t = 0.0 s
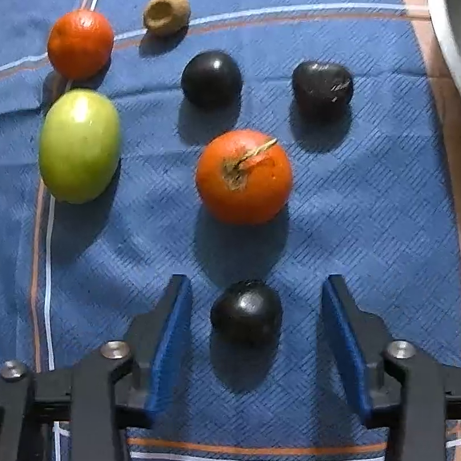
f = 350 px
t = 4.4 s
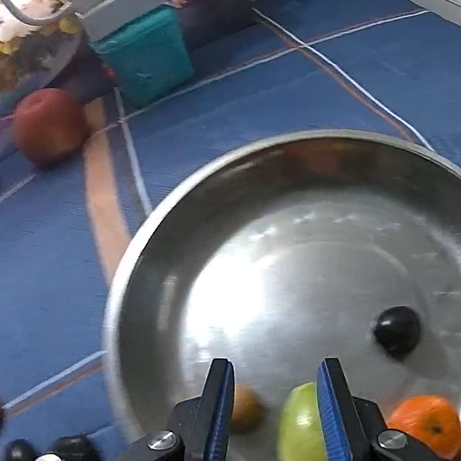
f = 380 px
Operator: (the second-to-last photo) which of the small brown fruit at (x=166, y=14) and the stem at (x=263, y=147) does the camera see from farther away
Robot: the small brown fruit
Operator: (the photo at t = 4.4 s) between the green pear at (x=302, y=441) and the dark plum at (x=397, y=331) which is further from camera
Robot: the dark plum
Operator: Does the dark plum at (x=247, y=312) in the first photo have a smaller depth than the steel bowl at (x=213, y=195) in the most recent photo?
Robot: yes
